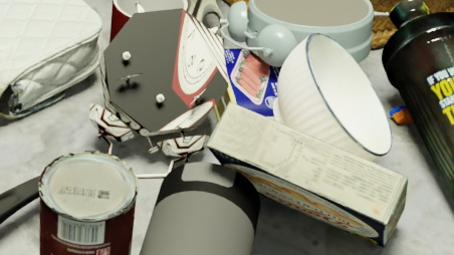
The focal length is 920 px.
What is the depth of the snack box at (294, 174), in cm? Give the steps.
Edges: (212, 133), (401, 214)
True size ≈ 16.4 cm
Size in pixels = √((401 - 212)² + (214 - 133)²) = 206 px
Depth = focal length · true size / size in pixels = 920 · 16.4 / 206 = 73.2 cm
